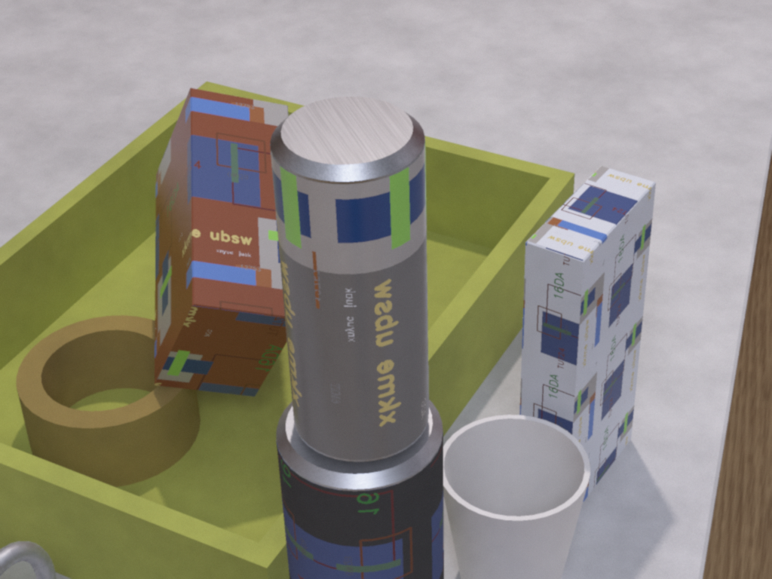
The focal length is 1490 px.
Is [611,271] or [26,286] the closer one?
[611,271]

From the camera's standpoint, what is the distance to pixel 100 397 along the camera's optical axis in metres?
0.955

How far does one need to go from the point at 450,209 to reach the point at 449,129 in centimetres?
15.9

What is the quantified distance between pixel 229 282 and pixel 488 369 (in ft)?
0.691

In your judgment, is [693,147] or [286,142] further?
[693,147]

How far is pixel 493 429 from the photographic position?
2.663 ft

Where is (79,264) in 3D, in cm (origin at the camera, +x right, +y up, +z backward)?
(-21.1, 1.7, -102.8)

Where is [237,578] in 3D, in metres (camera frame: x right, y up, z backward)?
(-0.075, -0.146, -0.756)

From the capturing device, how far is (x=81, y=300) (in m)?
1.038

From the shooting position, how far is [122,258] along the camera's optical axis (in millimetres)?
1073

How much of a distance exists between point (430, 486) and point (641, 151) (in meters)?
0.649

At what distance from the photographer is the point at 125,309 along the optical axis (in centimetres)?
102.8

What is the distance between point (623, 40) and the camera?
1.327 m

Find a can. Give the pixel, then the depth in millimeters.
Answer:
(353, 274), 512 millimeters

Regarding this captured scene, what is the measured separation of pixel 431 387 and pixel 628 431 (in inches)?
4.94

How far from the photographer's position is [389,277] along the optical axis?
0.517 metres

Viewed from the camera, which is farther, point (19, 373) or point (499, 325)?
point (499, 325)

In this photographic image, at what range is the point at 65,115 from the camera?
4.093ft
